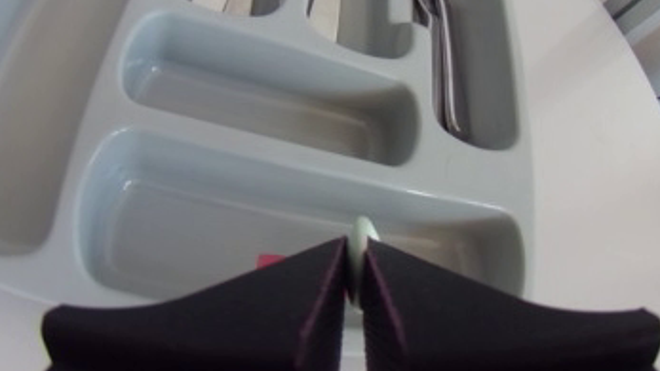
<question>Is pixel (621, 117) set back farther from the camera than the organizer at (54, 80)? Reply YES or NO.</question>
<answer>YES.</answer>
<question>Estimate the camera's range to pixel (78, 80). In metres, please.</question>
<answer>Approx. 0.176m.</answer>
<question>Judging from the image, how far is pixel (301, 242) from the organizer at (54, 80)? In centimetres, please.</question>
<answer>Approx. 14.0cm.</answer>
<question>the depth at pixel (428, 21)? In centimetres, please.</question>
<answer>Approx. 26.4cm.</answer>
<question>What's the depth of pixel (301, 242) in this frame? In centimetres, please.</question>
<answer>Approx. 18.9cm.</answer>
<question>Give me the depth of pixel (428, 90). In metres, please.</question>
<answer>Approx. 0.192m.</answer>
